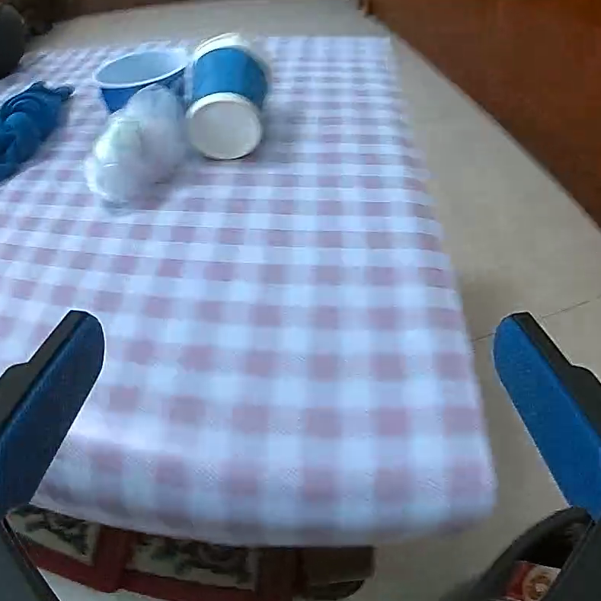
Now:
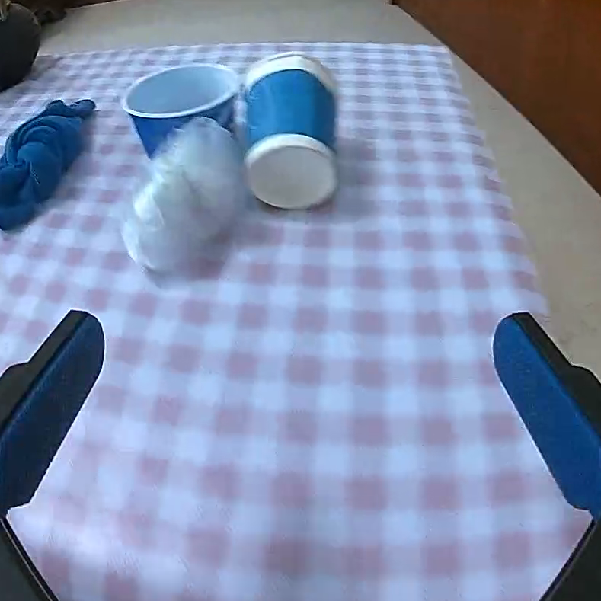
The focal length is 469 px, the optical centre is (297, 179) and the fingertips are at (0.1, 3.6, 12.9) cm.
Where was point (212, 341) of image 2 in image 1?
[151, 253]
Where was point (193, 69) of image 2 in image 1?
[153, 53]
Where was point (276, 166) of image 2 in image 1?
[210, 119]
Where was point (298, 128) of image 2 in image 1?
[230, 88]
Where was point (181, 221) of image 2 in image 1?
[131, 161]
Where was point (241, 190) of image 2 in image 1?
[182, 141]
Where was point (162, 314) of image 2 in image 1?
[113, 234]
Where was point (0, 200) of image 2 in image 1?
out of view
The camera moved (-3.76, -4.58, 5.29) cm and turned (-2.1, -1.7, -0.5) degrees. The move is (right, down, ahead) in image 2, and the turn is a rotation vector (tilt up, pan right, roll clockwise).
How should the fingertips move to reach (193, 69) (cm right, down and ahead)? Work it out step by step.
Same point in image 1: (153, 53)
Lens distortion: too large to triangulate
Depth ≈ 34.9 cm
Right of the camera ≈ -8.1 cm
Down from the camera ≈ -8.5 cm
From the fingertips = (right, down, depth) - fingertips = (-8.1, -8.5, 34.9) - (0.1, 3.6, 12.9) = (-8.2, -12.1, 22.0) cm
Would the fingertips close on that exact spot? no
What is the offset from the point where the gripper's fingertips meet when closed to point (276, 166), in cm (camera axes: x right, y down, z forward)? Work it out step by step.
Same point in image 1: (210, 119)
Lens distortion: small
Corrected for the turn = (210, 119) rotated by (2.1, 1.7, 0.5) degrees = (224, 101)
Disparity in y = 101 - 166 = -65 px
Pixels from centre = 101 - 179 = -78 px
Depth = (focal length × move down - pixels from centre × move ahead) / disparity = (469 × (-4.58) - (-78) × 5.29) / (-65) = (-2148.02 - (-412.62)) / (-65) = -1735.4 / (-65) = 26.7 cm
Right of the camera = (x - centre x) × depth / focal length = (276 - 297) × 26.7 / 469 = -1.2 cm
Down from the camera = (y - centre y) × depth / focal length = (166 - 179) × 26.7 / 469 = -0.7 cm
From the fingertips = (right, down, depth) - fingertips = (-1.2, -0.7, 26.7) - (0.1, 3.6, 12.9) = (-1.3, -4.3, 13.8) cm
Would the fingertips close on that exact spot? no
